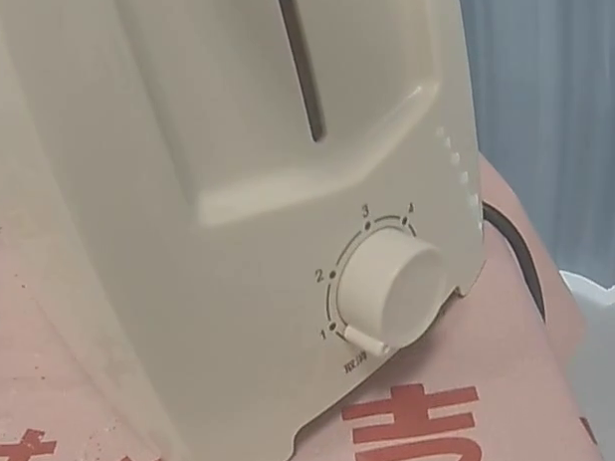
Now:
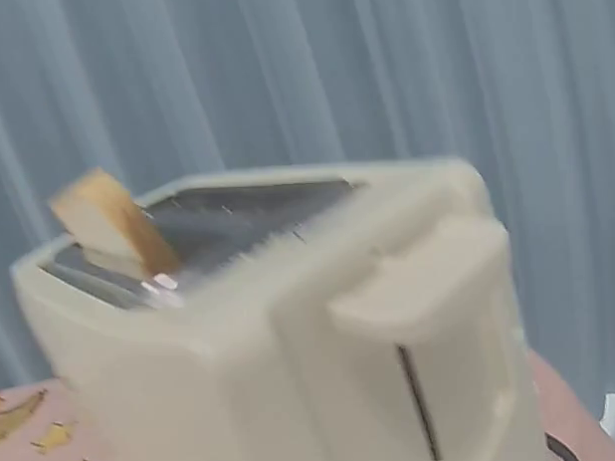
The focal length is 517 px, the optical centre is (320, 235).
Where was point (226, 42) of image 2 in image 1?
out of view
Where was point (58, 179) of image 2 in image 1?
out of view
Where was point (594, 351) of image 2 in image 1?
[550, 219]
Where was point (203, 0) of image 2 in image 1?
out of view
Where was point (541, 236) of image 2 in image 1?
[511, 93]
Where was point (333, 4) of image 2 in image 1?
out of view
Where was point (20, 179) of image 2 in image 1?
out of view
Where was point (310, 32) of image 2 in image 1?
out of view
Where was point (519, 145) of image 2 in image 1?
out of view
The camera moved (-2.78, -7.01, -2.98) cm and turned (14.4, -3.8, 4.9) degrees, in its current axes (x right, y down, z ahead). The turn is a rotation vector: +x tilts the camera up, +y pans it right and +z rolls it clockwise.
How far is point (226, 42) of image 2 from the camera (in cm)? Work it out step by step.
In image 1: out of view, so can't triangulate
Depth by eye ≈ 88.1 cm
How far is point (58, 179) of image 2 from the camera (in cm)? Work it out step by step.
In image 1: out of view, so can't triangulate
Depth by eye ≈ 93.3 cm
